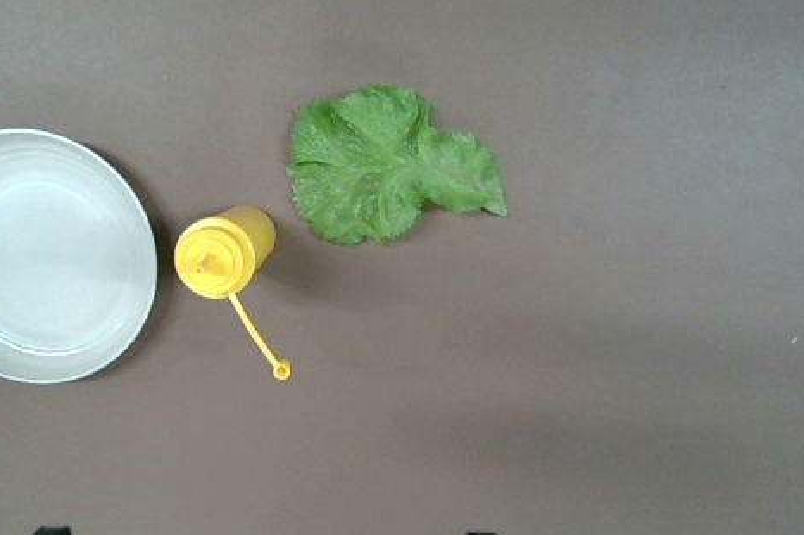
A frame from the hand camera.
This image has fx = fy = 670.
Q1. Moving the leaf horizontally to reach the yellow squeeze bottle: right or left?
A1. left

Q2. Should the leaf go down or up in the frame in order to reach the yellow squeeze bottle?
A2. down

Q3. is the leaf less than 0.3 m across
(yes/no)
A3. yes

